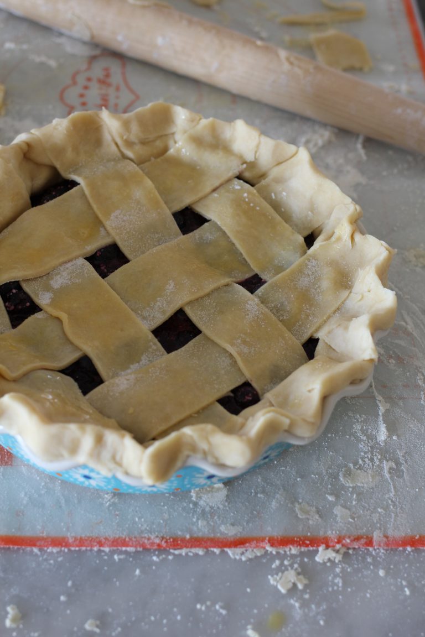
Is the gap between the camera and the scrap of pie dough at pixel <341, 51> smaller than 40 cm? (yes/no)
no
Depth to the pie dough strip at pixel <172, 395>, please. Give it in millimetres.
It's roughly 562 mm from the lens.
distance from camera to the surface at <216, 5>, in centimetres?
Somewhere near 88.8 cm.
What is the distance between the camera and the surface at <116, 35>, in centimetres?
About 79.9 cm from the camera.
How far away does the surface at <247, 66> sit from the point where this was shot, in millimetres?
Depth: 776 mm.
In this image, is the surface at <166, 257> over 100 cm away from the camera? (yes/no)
no
